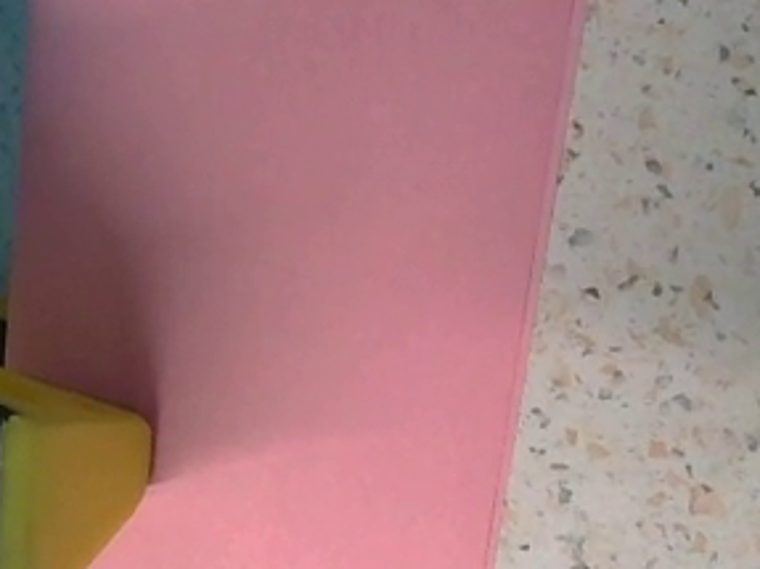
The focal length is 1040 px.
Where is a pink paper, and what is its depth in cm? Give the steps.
Location: (308, 3)
Edge pixels: (14, 281), (527, 338)
Span in pixels = √((527 − 14)² + (338 − 281)²) = 516 px
True span ≈ 8.4 cm
Distance from the camera = focal length × true span / span in pixels = 1040 × 8.4 / 516 = 16.9 cm
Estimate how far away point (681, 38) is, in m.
0.144
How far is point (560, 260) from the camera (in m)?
0.155
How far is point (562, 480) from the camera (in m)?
0.158
